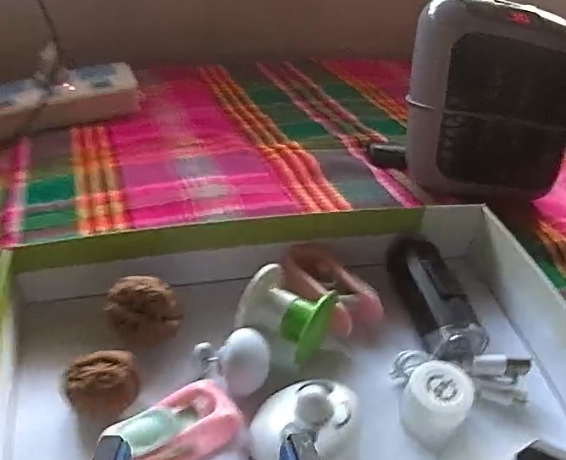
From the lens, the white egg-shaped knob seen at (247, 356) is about 7 inches away.
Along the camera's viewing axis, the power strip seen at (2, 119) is 15 inches out.
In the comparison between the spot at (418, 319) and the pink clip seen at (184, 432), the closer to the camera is the pink clip seen at (184, 432).
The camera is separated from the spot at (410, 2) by 23 inches.
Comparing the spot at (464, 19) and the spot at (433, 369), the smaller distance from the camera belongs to the spot at (433, 369).
